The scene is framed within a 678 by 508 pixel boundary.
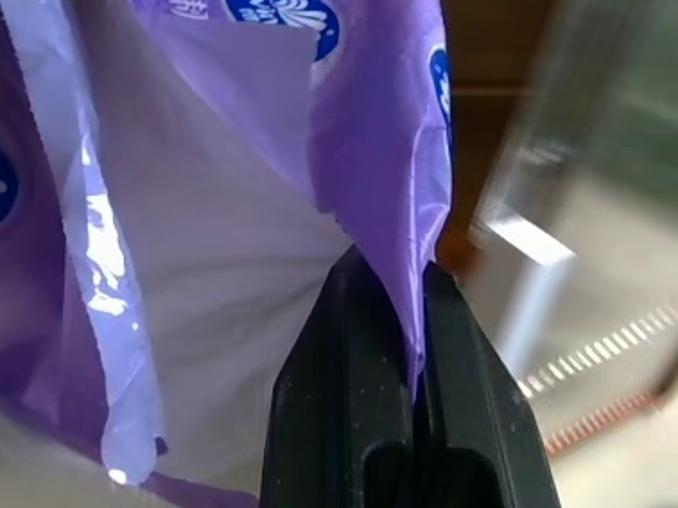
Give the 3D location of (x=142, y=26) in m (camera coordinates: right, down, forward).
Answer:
(-0.029, -0.034, 0.103)

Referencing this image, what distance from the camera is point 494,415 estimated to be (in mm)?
73

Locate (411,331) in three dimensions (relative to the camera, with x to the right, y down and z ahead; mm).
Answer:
(8, 8, 78)

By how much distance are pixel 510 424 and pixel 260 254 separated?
0.152ft

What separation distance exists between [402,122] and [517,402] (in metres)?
0.04

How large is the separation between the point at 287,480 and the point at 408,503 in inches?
0.55

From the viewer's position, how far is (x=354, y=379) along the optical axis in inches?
2.86

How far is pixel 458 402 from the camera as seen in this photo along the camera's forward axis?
0.240 ft

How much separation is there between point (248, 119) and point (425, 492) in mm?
58

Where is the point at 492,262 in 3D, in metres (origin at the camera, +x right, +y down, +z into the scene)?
(0.046, 0.002, 0.214)

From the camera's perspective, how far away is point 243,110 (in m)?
0.10

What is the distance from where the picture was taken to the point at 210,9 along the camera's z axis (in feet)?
0.35

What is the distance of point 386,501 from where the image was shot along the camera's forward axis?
7.0 cm

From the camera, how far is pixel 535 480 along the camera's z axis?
0.07 meters

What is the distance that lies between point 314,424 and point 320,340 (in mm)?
12

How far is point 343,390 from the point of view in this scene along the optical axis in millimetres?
73

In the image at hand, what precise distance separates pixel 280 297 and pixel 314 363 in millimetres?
30

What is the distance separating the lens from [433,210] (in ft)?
0.28
